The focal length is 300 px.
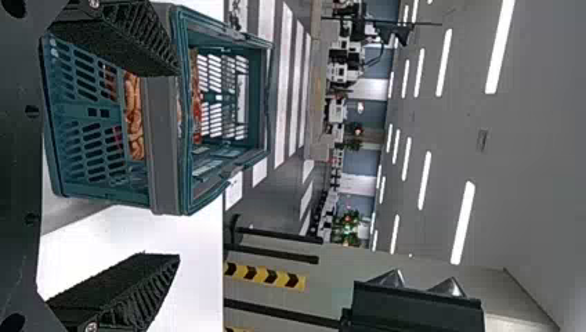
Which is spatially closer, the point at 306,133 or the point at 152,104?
the point at 152,104

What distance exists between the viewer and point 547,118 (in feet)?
8.477

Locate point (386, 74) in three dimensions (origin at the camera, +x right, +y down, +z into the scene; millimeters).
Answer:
(3525, -3436, 11324)

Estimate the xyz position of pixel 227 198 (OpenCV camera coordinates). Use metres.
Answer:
(-0.602, 0.310, 2.743)

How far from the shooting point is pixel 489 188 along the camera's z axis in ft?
11.371

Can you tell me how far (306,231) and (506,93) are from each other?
6.582 m

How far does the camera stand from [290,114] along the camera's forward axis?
4.955 meters

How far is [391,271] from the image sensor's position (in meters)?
2.006

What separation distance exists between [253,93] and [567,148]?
2838 mm

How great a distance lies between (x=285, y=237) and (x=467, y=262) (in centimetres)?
251.2

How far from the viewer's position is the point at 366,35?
9814 millimetres

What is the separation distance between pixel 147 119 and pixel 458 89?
220.62 inches

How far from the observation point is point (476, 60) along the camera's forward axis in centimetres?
429.9

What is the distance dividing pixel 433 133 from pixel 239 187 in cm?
468.9

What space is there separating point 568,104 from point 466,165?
1963 millimetres

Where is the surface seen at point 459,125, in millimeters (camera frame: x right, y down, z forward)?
(2620, -622, 4695)

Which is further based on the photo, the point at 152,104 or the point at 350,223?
the point at 350,223

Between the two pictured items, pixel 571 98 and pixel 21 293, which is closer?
pixel 21 293

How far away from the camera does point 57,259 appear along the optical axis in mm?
334

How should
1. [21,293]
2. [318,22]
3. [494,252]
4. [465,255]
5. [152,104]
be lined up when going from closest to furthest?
[21,293] → [152,104] → [494,252] → [465,255] → [318,22]

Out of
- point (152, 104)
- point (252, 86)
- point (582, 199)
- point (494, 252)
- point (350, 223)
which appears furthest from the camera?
point (350, 223)

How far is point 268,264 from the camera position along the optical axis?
2748 millimetres

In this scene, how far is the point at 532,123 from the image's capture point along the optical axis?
2.798m
